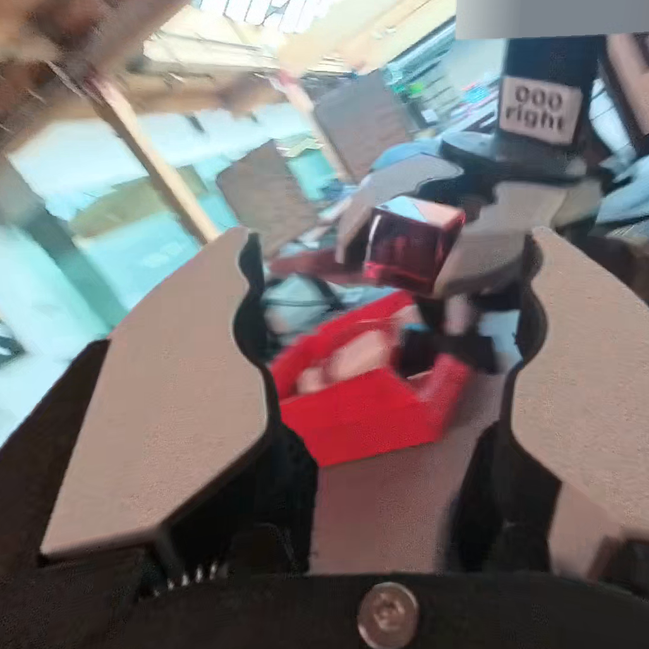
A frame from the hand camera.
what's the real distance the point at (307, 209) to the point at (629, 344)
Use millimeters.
That's roughly 1639 millimeters.
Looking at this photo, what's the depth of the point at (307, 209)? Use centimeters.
I'd estimate 166.9 centimeters.
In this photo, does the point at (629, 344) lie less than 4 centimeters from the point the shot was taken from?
nope
